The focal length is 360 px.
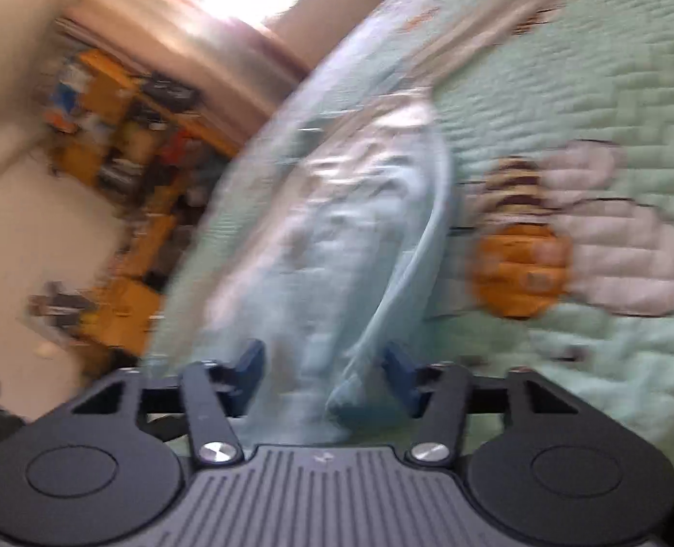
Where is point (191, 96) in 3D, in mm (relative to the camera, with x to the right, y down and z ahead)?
(-999, -1213, 2140)

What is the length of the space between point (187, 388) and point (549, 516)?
0.262 ft

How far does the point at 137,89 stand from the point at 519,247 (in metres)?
2.60

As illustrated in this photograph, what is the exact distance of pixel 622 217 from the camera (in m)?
0.13

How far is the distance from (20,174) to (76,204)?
0.59m

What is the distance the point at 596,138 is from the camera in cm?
16.0

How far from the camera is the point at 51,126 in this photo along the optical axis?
220.0 centimetres

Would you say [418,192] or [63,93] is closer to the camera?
[418,192]

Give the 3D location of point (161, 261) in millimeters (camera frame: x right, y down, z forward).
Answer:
(-1140, -74, 2172)

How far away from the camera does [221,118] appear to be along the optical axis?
2362mm

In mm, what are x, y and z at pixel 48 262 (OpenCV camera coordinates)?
(-1937, -52, 1875)

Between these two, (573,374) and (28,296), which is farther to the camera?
(28,296)

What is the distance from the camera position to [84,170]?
2345 millimetres

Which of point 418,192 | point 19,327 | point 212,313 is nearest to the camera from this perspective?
point 418,192

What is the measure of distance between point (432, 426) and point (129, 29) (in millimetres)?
2953

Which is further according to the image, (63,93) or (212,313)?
(63,93)

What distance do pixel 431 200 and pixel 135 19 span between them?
279.5 centimetres

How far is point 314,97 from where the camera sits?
1.11 metres

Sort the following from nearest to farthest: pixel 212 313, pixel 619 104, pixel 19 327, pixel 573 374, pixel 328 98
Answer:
1. pixel 573 374
2. pixel 619 104
3. pixel 212 313
4. pixel 328 98
5. pixel 19 327

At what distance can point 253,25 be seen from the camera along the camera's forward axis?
77.14 inches

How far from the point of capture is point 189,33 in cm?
197.1

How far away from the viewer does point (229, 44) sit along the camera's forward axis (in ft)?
6.74

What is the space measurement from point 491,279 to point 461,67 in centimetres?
29.3
